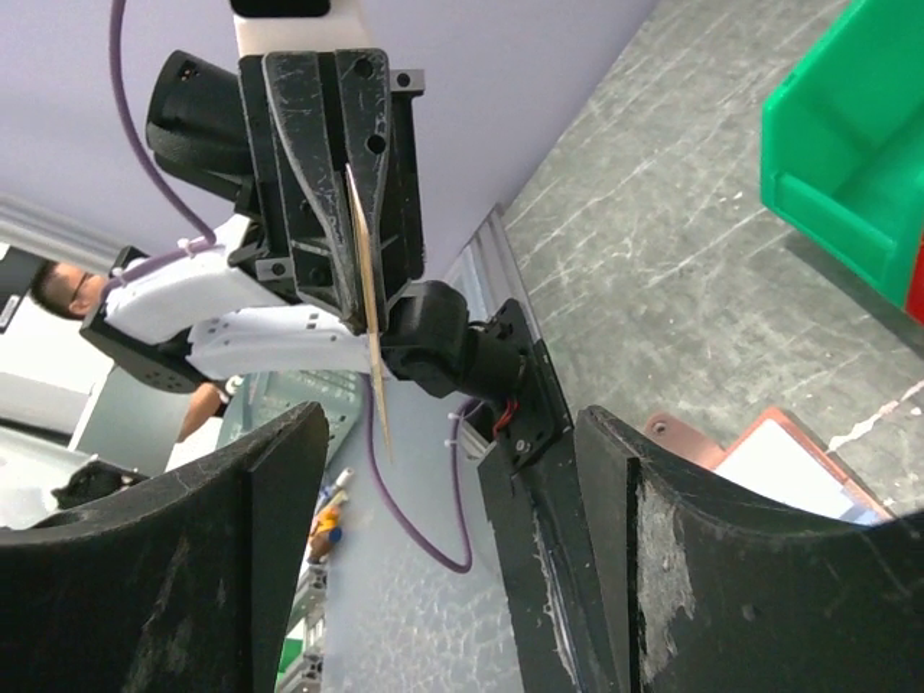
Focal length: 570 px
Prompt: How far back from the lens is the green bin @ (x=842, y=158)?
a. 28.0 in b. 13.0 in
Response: b

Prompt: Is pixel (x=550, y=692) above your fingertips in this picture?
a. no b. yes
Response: a

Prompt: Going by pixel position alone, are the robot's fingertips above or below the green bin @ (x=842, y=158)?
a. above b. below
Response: b

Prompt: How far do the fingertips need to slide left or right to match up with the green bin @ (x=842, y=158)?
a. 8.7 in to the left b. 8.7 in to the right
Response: b

